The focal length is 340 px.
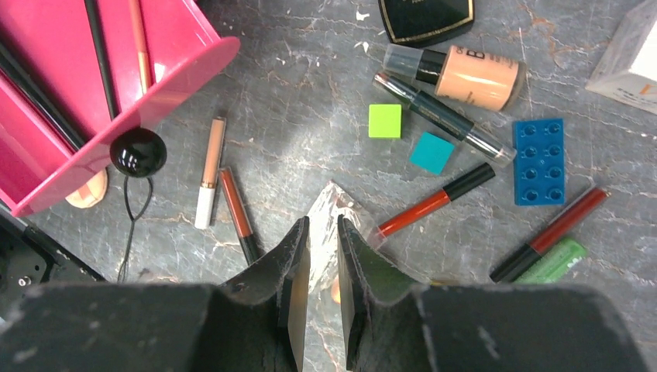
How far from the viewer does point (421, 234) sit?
27.8 cm

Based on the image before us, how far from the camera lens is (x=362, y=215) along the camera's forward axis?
27.6 cm

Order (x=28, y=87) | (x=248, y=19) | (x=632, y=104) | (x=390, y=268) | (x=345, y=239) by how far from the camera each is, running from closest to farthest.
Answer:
1. (x=390, y=268)
2. (x=345, y=239)
3. (x=28, y=87)
4. (x=632, y=104)
5. (x=248, y=19)

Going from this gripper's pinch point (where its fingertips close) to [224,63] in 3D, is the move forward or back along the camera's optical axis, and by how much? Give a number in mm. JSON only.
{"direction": "forward", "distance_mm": 49}

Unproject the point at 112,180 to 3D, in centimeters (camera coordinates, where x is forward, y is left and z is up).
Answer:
(34.3, 22.1, 0.7)

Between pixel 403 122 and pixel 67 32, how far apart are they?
0.235m

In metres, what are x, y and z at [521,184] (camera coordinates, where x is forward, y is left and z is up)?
(0.251, -0.147, 0.002)

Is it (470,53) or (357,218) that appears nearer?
(470,53)

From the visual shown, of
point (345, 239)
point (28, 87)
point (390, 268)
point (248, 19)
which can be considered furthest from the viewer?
point (248, 19)

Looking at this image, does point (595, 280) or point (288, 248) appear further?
point (595, 280)

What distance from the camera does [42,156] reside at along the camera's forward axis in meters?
0.222

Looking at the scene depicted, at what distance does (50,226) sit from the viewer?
0.367 m

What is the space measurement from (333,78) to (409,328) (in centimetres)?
26.7

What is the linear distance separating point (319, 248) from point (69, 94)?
0.210m

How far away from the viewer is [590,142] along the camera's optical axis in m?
0.246

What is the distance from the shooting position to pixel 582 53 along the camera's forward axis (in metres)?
0.243

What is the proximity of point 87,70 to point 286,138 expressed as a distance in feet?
0.486

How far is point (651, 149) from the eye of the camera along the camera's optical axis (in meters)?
0.238

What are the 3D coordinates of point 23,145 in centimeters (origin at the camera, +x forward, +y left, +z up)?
(21.9, 20.0, 2.8)

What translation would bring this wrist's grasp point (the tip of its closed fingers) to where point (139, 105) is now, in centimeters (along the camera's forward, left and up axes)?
(2.1, 9.4, 5.8)

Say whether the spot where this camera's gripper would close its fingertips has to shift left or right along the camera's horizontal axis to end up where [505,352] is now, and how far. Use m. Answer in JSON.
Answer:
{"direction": "right", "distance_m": 0.018}

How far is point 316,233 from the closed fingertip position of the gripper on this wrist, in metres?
0.144

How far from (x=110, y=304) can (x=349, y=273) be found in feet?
0.207

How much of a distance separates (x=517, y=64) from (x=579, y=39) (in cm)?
6.0

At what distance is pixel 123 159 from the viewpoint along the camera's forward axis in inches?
7.51

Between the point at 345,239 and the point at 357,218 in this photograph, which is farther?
the point at 357,218

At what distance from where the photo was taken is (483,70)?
8.94 inches
